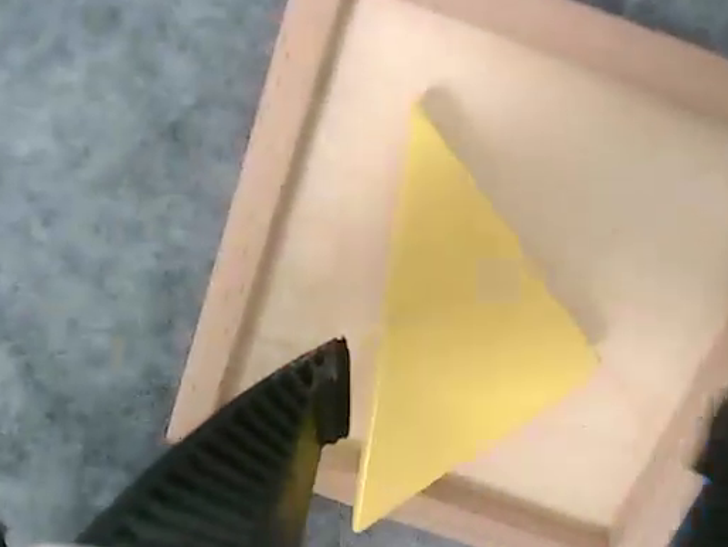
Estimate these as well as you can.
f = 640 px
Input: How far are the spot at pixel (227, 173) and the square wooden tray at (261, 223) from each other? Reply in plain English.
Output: About 0.014 m apart.
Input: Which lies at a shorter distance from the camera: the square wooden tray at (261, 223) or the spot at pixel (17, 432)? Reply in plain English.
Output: The nearer one is the square wooden tray at (261, 223).
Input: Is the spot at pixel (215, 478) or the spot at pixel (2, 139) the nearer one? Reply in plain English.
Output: That's the spot at pixel (215, 478).
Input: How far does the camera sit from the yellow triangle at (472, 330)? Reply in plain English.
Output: I'd estimate 0.150 m.
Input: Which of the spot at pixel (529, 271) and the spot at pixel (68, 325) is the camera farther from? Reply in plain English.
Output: The spot at pixel (68, 325), by depth.
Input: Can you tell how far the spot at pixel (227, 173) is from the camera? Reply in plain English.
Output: Approximately 0.153 m.
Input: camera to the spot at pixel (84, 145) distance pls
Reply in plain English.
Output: That's 0.157 m.
